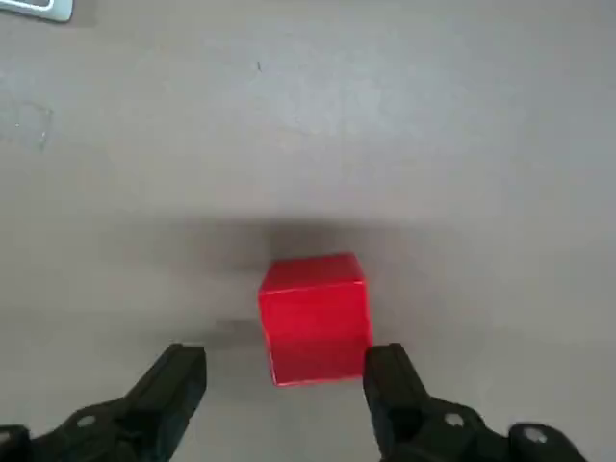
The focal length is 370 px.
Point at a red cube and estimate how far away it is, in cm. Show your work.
Pixel: (313, 298)
Edge pixels: (263, 325), (368, 313)
Apparent size = sqrt((368 - 263)**2 + (325 - 313)**2) = 106 px
Actual size ~ 4.5 cm
Distance from the camera = focal length * actual size / apparent size = 370 * 4.5 / 106 = 15.7 cm
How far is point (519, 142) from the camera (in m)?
0.196
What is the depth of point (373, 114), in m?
0.194
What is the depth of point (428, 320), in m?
0.214
